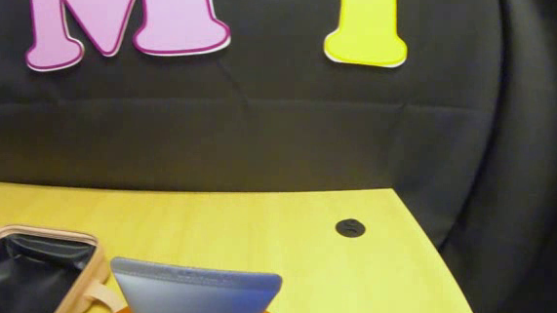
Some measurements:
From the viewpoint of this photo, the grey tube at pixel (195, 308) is 3.0 in away.
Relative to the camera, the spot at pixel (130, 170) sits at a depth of 22.4 in.
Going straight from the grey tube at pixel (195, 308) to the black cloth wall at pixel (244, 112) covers 18.9 in.
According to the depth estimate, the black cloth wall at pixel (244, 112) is 21.1 in from the camera.
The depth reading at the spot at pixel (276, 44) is 18.9 in.
